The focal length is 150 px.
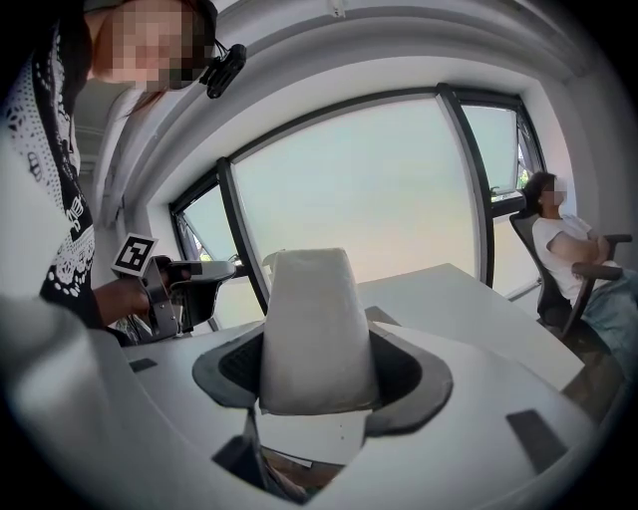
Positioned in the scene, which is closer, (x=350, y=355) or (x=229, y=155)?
(x=350, y=355)

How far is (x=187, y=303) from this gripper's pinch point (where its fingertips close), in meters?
0.23

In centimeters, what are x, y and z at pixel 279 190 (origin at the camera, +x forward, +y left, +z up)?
(96.9, 27.8, 41.8)

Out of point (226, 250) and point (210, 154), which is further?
point (226, 250)

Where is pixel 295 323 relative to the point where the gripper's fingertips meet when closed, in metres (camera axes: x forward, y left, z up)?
(-0.017, 0.009, 0.008)

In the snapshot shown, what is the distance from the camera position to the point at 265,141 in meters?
0.87

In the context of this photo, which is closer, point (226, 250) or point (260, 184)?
point (260, 184)

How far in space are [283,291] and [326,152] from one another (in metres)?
0.99

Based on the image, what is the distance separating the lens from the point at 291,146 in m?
0.88

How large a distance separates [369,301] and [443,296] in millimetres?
233

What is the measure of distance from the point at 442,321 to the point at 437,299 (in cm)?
9.8

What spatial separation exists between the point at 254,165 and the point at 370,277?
113.6 cm

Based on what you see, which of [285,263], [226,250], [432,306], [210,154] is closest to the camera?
[285,263]

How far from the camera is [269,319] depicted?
0.09 meters

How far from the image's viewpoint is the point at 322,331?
8.6cm

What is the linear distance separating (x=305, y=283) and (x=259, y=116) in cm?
102.0

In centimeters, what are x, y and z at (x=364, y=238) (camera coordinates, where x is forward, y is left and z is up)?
(91.5, -27.2, 8.4)

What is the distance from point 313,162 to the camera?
34.54 inches

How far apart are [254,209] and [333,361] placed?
1152 millimetres

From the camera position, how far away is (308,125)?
2.655ft

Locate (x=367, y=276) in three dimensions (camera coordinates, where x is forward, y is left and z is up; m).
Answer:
(0.964, -0.309, -0.160)

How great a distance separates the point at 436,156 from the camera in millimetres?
697

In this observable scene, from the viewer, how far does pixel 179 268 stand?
0.605 feet

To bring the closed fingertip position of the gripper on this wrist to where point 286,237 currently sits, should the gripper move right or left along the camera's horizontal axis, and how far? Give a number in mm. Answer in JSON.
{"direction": "left", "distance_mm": 228}

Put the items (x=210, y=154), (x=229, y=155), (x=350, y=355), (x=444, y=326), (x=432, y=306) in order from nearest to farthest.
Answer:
(x=350, y=355) → (x=444, y=326) → (x=432, y=306) → (x=210, y=154) → (x=229, y=155)

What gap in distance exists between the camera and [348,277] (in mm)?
107

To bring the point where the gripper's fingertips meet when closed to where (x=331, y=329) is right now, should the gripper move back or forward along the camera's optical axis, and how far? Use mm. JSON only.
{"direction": "back", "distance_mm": 20}
